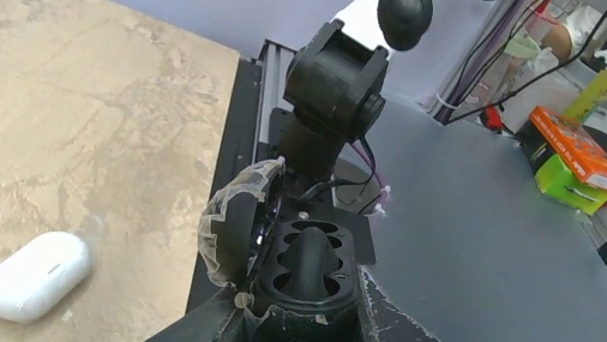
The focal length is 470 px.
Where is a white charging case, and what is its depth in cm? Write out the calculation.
Position in the image: (35, 276)
Edge pixels: (16, 251), (58, 303)
Apparent size = sqrt((58 - 16)**2 + (303 - 251)**2) = 67 px
Real size ~ 4.1 cm
Distance from the camera = focal length * real size / apparent size = 470 * 4.1 / 67 = 28.8 cm
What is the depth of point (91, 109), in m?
0.438
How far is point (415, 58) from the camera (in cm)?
73.5
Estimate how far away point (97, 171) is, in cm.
38.6
